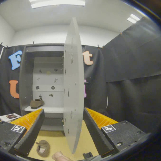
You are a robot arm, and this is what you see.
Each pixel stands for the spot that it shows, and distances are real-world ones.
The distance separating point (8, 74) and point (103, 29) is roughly 2072 mm.
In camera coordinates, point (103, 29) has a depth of 1308 mm.
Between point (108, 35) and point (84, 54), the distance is 952 mm.
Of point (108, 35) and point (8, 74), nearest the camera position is point (8, 74).
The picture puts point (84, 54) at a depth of 982 mm.
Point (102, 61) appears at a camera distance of 1092 mm.
